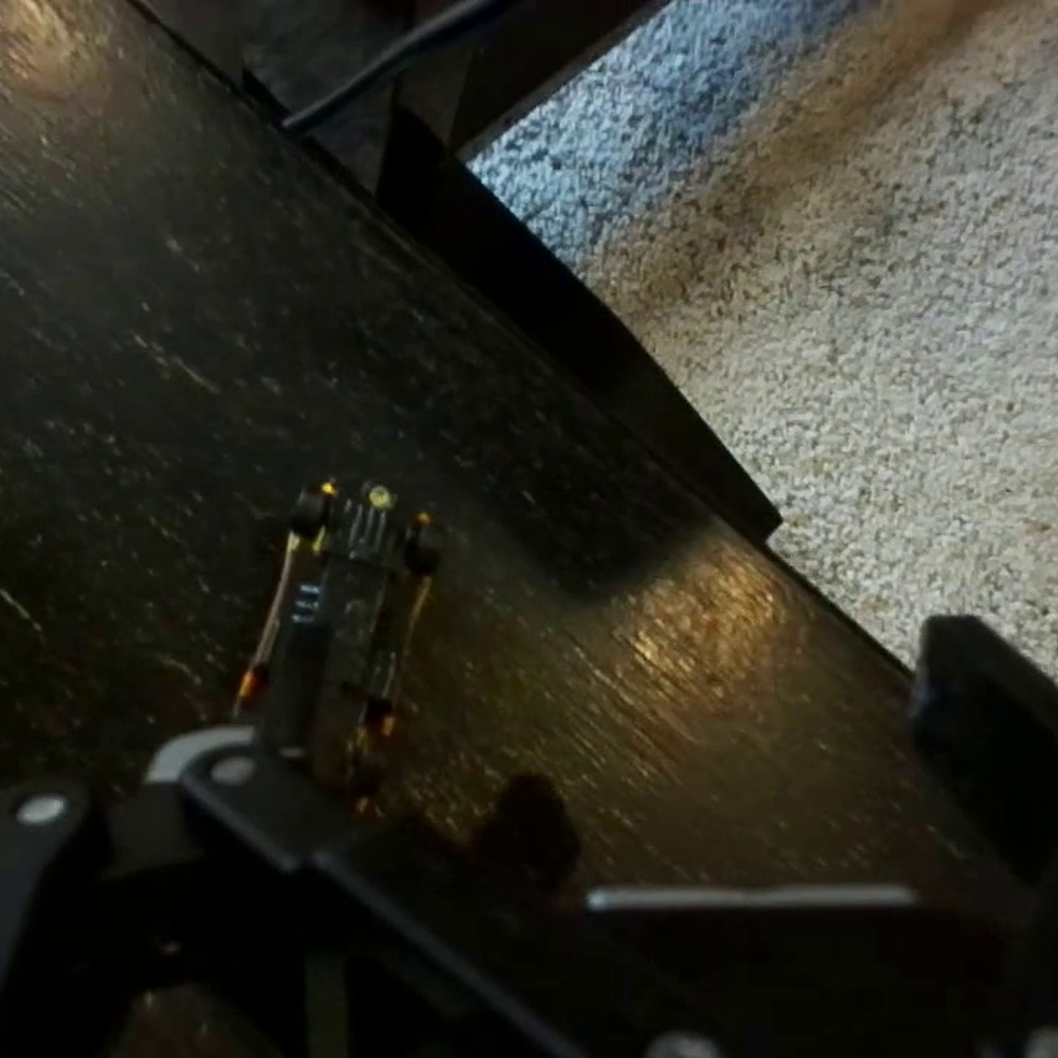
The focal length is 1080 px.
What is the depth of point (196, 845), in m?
0.109
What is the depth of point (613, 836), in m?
0.225
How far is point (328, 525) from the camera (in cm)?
22.1
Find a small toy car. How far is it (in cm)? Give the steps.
Pixel: (369, 592)
Edges: (267, 615), (402, 651)
Apparent size = √((402 − 267)² + (651 − 615)²) = 140 px
Real size ≈ 2.9 cm
Depth = focal length × real size ÷ apparent size = 1080 × 2.9 ÷ 140 = 22.4 cm
